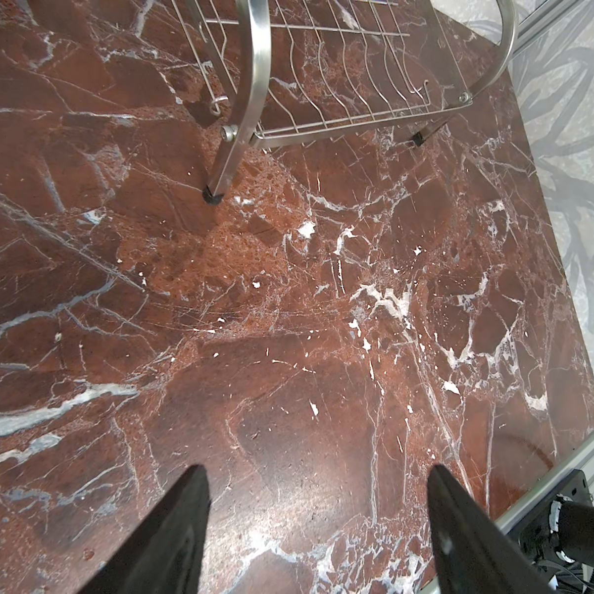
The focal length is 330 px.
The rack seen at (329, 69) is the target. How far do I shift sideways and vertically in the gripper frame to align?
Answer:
right: 13 mm, up: 135 mm
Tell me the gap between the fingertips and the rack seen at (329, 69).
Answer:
424 mm
